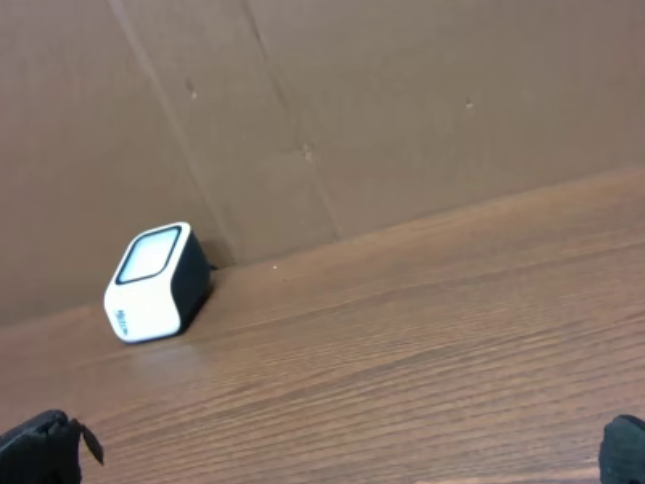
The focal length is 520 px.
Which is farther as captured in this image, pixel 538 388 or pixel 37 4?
pixel 37 4

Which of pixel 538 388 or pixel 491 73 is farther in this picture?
pixel 491 73

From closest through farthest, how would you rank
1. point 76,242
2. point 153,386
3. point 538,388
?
point 538,388 → point 153,386 → point 76,242

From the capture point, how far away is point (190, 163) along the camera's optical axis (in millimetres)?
660

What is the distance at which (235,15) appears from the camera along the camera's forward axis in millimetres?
567

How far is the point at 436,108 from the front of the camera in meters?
0.570

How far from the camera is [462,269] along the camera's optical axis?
1.616ft

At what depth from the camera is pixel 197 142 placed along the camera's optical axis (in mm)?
644

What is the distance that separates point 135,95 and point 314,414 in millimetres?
443

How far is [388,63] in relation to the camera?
559 mm

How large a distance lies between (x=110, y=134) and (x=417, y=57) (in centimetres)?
38.6

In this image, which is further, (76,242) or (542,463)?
(76,242)

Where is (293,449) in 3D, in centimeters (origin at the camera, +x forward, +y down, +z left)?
(36.4, 14.5, 2.0)

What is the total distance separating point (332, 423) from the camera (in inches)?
14.66

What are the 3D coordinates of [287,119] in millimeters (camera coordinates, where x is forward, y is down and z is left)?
(609, -141, 40)

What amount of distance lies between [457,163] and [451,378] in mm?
301

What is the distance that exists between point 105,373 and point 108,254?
0.231 metres

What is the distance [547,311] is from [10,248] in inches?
29.08

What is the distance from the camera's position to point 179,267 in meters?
0.592

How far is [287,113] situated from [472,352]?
355 mm

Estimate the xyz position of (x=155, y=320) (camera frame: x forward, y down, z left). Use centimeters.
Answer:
(58.0, 8.6, 18.2)

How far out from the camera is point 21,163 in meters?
0.709

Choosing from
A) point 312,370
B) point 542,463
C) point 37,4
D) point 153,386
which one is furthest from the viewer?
point 37,4
